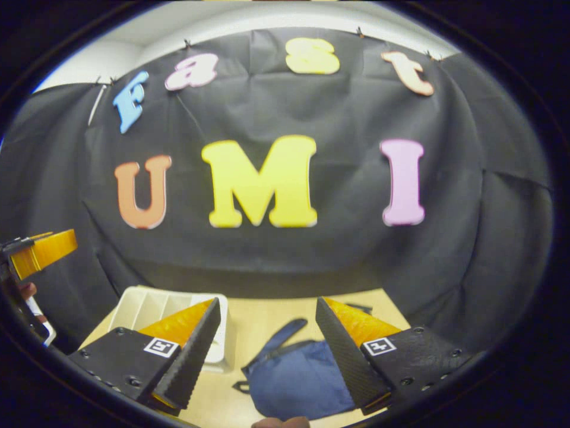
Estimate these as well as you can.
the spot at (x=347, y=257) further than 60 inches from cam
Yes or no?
no

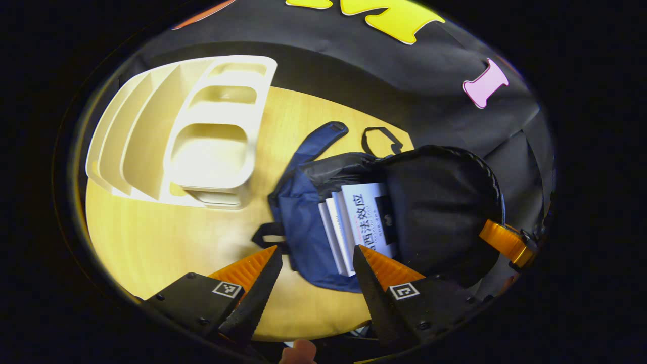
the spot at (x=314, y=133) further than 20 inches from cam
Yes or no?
no

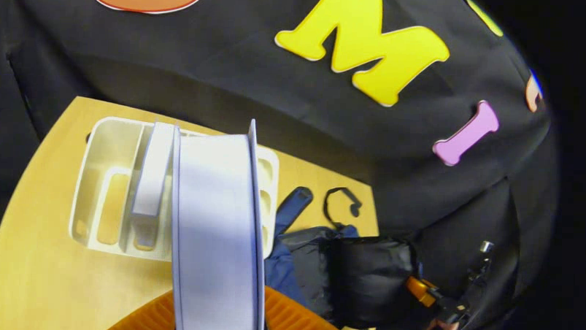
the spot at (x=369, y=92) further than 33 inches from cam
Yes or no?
no

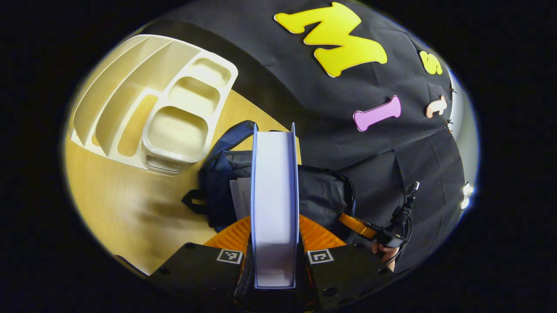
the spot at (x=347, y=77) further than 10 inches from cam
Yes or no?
yes

